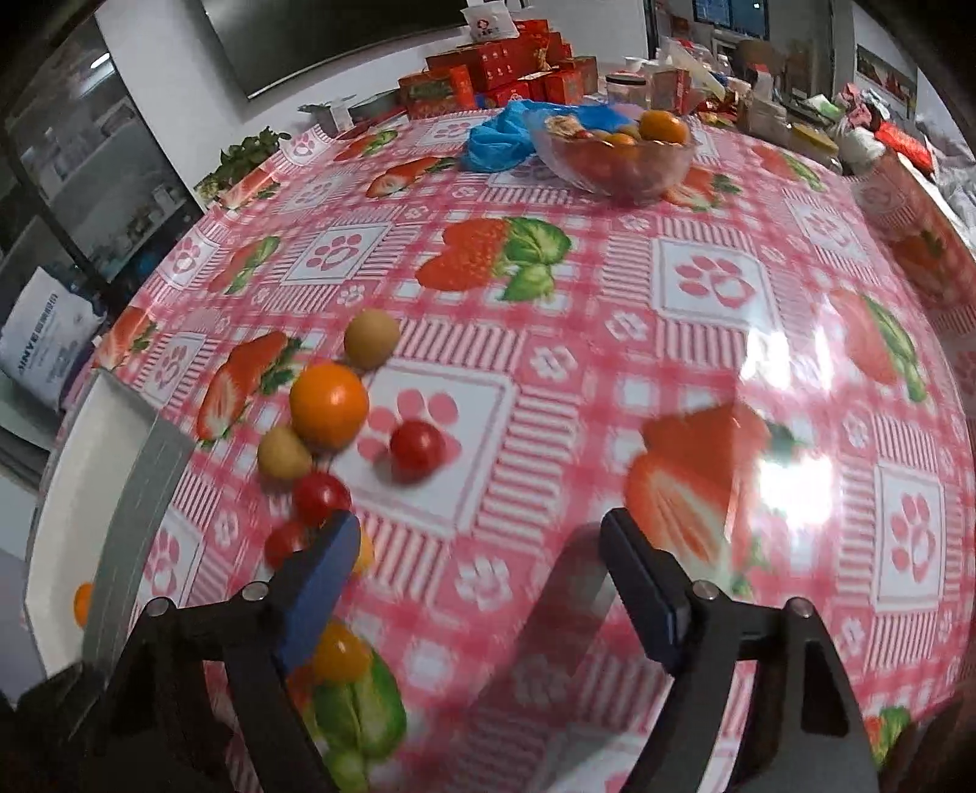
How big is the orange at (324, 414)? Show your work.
Actual size ≈ 3.5 cm
Edges: (314, 445), (341, 365)
Size in pixels = √((341 − 314)² + (445 − 365)²) = 84 px
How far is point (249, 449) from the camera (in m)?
0.172
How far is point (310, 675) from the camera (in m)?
0.111
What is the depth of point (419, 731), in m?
0.096
